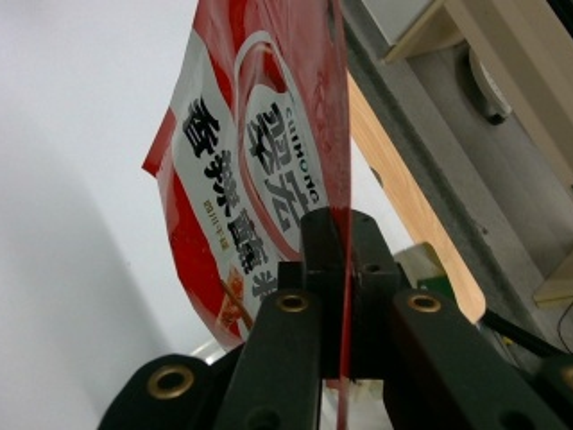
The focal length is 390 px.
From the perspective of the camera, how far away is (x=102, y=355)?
0.326m

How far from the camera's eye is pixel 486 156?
5.451 feet

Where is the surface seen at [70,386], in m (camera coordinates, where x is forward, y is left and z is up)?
(0.310, 0.170, -0.135)

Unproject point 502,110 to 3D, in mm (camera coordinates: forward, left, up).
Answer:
(1704, -971, 471)

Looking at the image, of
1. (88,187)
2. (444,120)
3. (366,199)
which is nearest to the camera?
(88,187)

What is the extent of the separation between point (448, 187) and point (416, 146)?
205 millimetres

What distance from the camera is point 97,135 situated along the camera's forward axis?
1.282 feet

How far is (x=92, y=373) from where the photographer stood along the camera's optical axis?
0.318 metres

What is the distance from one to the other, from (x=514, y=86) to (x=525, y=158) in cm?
65.0

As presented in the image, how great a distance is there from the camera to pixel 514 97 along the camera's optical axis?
128.2cm

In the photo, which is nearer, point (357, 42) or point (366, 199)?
point (366, 199)

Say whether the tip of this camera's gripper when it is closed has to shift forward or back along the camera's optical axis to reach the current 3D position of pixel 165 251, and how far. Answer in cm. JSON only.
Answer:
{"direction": "forward", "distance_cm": 26.5}

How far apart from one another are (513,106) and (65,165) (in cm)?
139.1

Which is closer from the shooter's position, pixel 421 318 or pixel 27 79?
pixel 421 318

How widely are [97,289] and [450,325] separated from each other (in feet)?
1.114

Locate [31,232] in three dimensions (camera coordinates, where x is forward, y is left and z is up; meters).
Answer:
(0.336, 0.217, -0.015)

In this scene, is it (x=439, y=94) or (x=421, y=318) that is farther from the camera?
(x=439, y=94)

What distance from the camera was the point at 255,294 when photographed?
17.9 cm

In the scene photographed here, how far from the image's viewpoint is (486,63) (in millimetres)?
1315

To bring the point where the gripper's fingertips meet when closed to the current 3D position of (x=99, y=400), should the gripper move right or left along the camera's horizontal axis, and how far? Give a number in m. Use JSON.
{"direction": "left", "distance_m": 0.162}

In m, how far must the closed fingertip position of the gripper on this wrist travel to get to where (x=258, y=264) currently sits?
0.067

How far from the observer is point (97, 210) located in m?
0.364

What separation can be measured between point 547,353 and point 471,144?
0.886m

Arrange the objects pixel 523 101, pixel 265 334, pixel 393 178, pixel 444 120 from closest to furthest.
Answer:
pixel 265 334 → pixel 393 178 → pixel 523 101 → pixel 444 120

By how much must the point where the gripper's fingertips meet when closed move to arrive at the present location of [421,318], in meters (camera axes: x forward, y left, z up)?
(-0.045, -0.011, -0.009)

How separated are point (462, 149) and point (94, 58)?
1531mm

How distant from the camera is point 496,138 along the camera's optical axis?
174.1 centimetres
